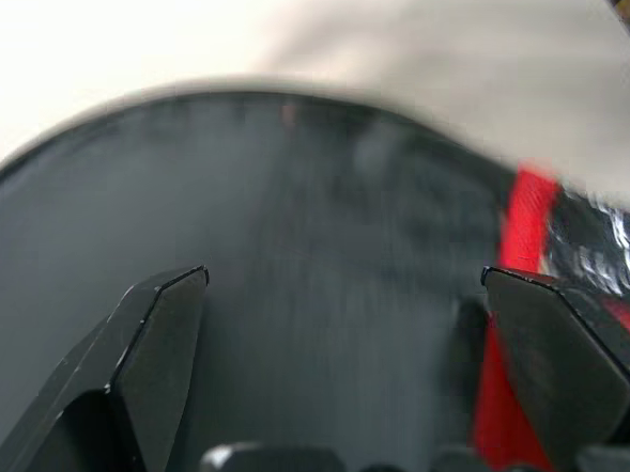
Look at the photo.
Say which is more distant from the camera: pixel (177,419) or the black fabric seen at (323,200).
the black fabric seen at (323,200)
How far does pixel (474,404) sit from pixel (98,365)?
8 cm
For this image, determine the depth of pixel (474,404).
9 cm
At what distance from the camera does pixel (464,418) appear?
9 cm
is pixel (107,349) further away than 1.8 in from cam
yes
